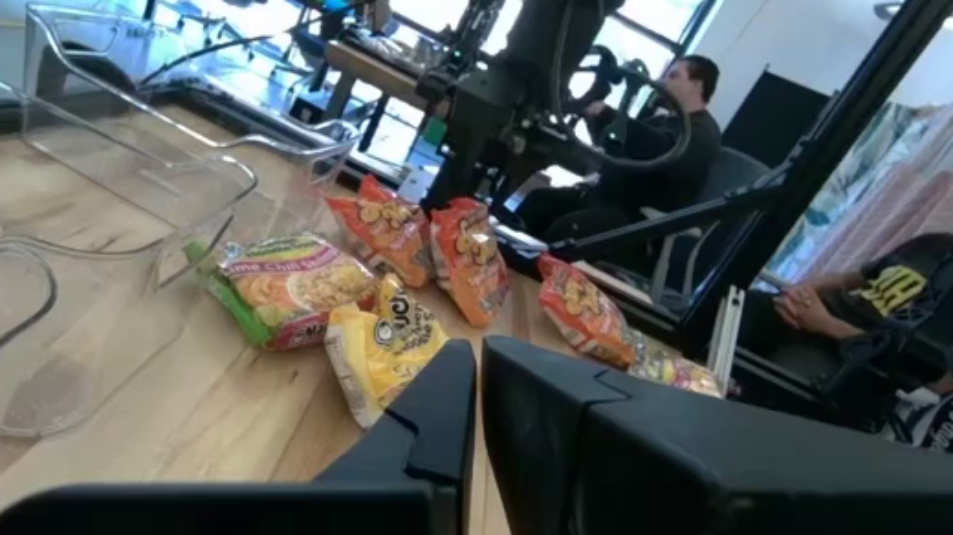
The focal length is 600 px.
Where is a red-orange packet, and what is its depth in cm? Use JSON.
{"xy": [470, 262], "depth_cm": 58.4}
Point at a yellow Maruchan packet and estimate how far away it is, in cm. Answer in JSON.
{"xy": [383, 341], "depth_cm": 36.2}
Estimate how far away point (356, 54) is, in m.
2.138
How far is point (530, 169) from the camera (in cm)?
53.5
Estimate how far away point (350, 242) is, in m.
0.577
